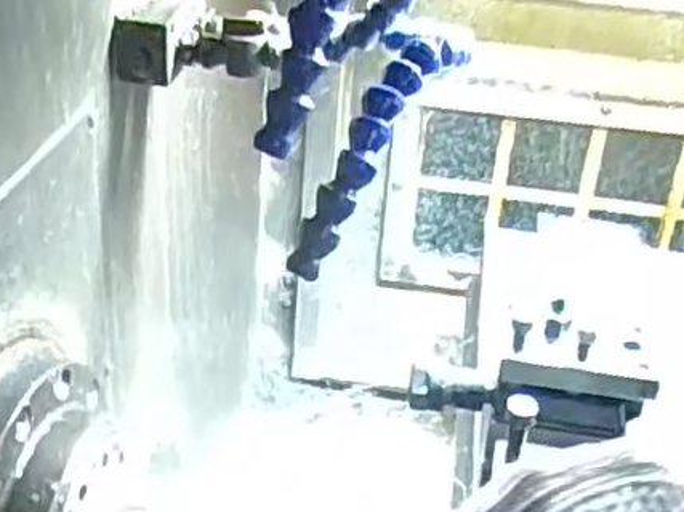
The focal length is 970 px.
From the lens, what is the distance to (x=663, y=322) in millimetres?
1123

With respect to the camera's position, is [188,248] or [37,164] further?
[188,248]

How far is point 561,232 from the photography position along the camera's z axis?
1.097 meters

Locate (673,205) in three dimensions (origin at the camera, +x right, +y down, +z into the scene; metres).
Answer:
(0.368, -0.056, 1.079)

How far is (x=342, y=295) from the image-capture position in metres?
1.142

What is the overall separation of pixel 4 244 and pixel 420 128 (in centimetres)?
70.7

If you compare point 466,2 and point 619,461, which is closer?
point 619,461

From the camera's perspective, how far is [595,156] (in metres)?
1.067

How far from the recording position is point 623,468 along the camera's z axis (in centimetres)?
33.5

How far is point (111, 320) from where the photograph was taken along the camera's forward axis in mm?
596

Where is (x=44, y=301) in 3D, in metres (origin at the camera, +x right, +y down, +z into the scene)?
(-0.146, 0.022, 0.476)

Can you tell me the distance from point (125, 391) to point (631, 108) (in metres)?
0.650

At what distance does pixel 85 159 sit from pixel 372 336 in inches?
26.73

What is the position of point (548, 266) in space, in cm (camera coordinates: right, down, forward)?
(23.4, 1.2, 110.2)

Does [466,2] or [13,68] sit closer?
[13,68]

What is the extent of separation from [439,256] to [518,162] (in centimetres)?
14.5

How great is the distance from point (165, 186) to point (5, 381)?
0.283 metres

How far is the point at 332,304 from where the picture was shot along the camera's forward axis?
3.736ft

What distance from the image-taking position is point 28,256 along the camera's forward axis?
17.81 inches

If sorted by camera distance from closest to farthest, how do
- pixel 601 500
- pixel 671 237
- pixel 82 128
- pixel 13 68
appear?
1. pixel 601 500
2. pixel 13 68
3. pixel 82 128
4. pixel 671 237

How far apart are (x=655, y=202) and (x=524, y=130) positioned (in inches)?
6.65

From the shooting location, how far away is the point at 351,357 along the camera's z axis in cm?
114.9

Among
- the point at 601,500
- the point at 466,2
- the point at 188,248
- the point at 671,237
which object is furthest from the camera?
the point at 671,237
